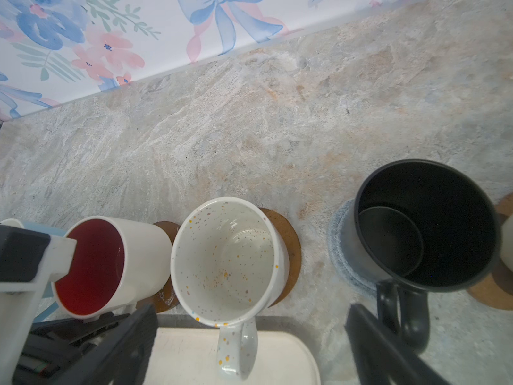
Fingers closer to the black cup @ (427, 226) or the blue-grey coaster @ (339, 253)? Reply in plain English.
That would be the blue-grey coaster.
How far to the side of the end effector does the speckled cup @ (226, 257) lie? Reply in plain English.
Roughly 2.6 centimeters left.
tcp to the speckled cup @ (226, 257) along the approach axis, how far
Reply in plain English.
13.3 centimeters forward.
